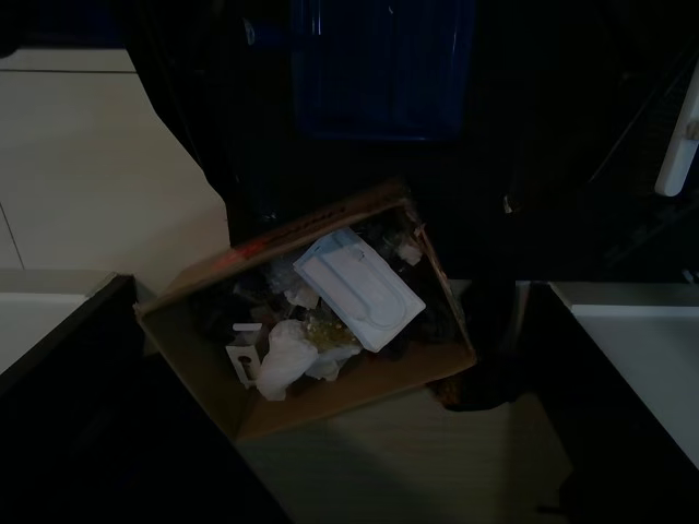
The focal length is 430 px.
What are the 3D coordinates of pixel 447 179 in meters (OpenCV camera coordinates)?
(0.145, -0.134, 0.660)

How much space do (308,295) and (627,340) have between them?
448 millimetres

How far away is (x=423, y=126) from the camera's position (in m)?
0.619

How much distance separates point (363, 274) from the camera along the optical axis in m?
0.591

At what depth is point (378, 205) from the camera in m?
0.539

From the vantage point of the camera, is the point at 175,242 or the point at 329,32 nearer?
the point at 329,32

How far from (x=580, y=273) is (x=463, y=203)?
0.238m

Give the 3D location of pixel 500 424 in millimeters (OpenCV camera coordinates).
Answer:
(292, 305, 850)

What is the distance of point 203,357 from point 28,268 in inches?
14.53

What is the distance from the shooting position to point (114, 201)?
27.46 inches

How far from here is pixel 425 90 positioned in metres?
0.600

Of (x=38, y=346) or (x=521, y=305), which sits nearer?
(x=38, y=346)

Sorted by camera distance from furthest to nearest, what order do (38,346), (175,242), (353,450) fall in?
(353,450), (175,242), (38,346)

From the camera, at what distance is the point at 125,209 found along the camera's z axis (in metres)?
0.701

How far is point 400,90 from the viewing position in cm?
60.2

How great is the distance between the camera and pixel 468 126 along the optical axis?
2.048ft

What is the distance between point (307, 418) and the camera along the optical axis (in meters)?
0.667

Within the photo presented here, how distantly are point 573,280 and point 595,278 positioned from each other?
1.38 inches

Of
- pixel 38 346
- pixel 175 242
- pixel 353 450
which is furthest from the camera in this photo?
pixel 353 450

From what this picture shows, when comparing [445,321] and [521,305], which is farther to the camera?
[521,305]

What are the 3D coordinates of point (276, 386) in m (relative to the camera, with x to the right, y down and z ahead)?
(-0.112, 0.178, 0.650)

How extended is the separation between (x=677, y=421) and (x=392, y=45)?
56.0cm

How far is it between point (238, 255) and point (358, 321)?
19.6 cm
